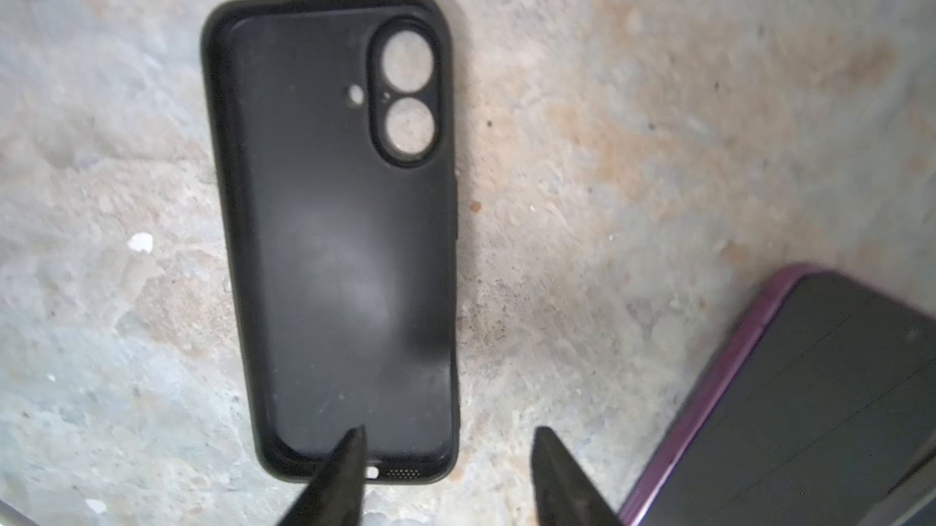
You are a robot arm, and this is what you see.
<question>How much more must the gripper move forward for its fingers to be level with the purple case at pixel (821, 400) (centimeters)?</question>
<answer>1.9 centimeters</answer>
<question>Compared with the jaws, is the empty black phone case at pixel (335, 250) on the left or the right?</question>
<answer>left</answer>
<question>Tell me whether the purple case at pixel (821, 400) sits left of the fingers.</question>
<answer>no</answer>
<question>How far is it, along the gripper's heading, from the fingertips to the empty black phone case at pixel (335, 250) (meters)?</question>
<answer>0.046 meters</answer>
